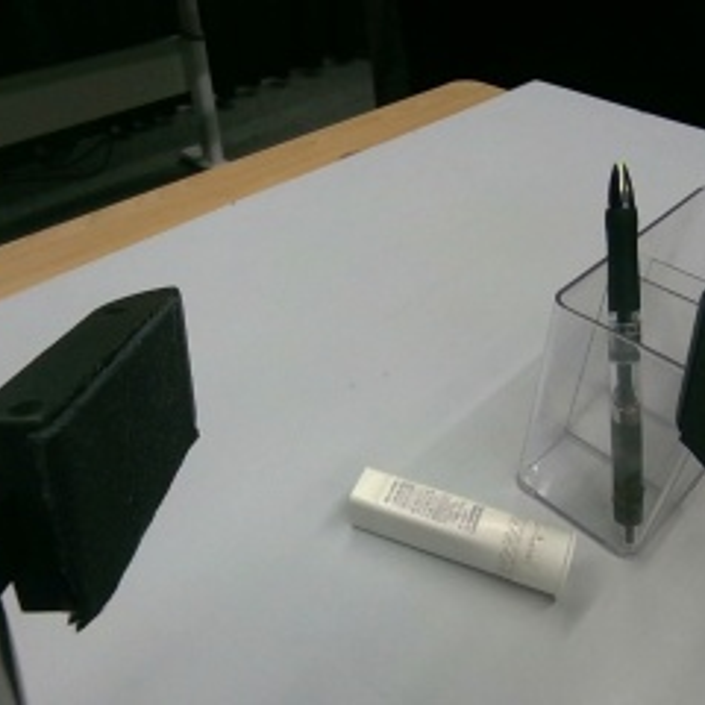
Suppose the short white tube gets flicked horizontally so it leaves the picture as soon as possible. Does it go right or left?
right
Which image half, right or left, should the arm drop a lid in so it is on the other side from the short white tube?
left
